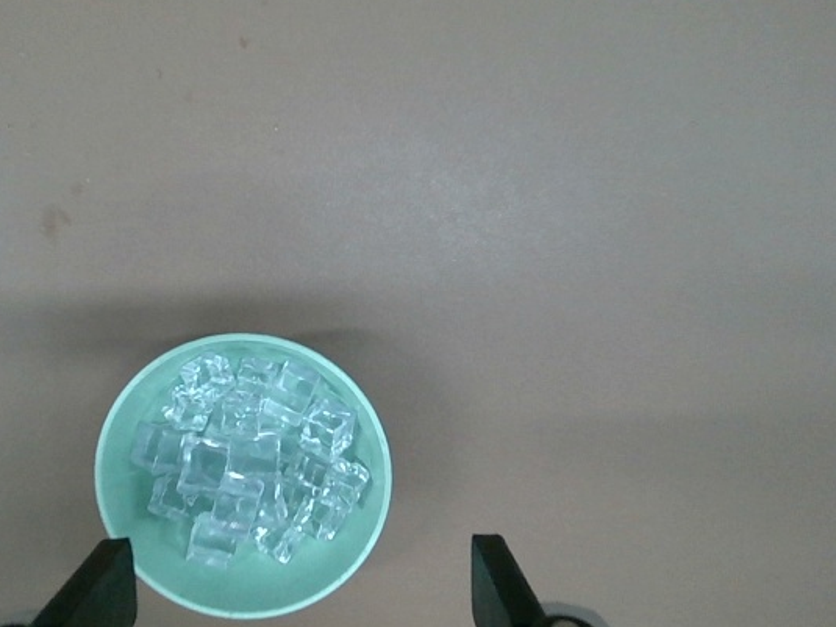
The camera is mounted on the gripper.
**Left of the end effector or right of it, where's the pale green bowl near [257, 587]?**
Pretty sure it's left.

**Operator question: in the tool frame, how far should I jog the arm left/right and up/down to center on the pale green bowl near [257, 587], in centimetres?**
The gripper should go 3.1cm to the left and 8.3cm down.

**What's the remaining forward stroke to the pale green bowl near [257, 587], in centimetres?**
Around 12.8cm to go.

